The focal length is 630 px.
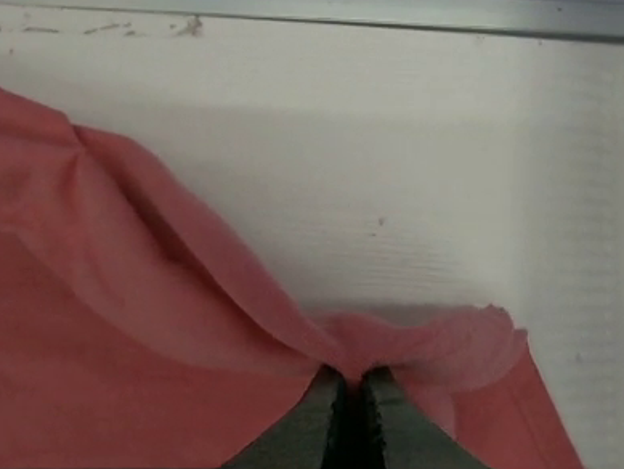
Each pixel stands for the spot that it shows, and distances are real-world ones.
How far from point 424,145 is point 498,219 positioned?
62 millimetres

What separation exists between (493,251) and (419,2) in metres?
0.157

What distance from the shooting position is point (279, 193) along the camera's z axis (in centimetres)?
37.0

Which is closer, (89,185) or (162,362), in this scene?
(89,185)

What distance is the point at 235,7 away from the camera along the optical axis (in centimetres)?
38.2

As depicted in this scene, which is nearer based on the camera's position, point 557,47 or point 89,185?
point 89,185

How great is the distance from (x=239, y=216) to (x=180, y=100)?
0.075 metres

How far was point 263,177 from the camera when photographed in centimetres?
37.1

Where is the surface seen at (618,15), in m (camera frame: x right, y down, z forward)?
(0.189, -0.135, 0.381)

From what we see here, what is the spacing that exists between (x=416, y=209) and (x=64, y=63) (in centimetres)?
21.9

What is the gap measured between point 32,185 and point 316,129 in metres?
0.154

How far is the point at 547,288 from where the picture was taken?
363mm

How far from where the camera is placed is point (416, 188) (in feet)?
1.213

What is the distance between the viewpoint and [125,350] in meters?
0.355

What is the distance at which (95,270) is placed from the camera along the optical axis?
29.3 centimetres

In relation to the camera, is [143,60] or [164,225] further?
[143,60]

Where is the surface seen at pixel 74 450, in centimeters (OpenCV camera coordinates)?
(-13.2, 12.0, 35.4)

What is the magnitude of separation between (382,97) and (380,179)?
0.049 m

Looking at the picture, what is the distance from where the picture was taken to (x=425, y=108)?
14.73 inches

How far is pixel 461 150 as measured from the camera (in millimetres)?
372

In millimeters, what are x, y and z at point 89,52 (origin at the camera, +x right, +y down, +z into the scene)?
(-128, -104, 379)
